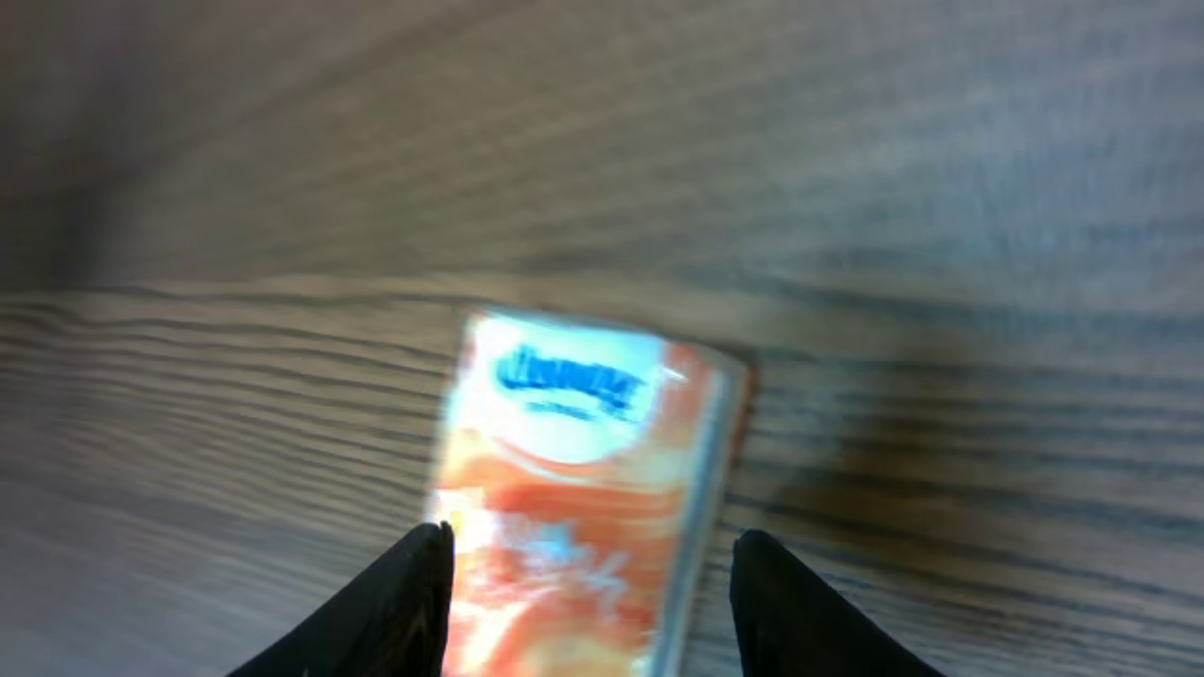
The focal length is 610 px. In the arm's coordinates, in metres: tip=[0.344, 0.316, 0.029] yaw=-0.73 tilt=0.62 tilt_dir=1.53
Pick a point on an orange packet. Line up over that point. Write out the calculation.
Orange packet: at (591, 412)
Where the gripper would land: (661, 513)
Offset right in the image ≈ -0.015 m
Offset up in the image ≈ 0.019 m
Image right, in the arm's axes = (cos(yaw), sin(yaw)) = (cos(-0.73), sin(-0.73)) = (0.745, -0.667)
Image up, in the arm's axes = (-sin(yaw), cos(yaw)) = (0.667, 0.745)
Move = offset right * image right + offset up * image up = -0.015 * (0.745, -0.667) + 0.019 * (0.667, 0.745) = (0.001, 0.024) m
Target = tip + move = (0.344, 0.316) + (0.001, 0.024) = (0.345, 0.340) m
Distance to move = sqrt(0.001^2 + 0.024^2) = 0.024 m
Lined up before moving (within 0.02 m)? 0.024 >= 0.02, so no
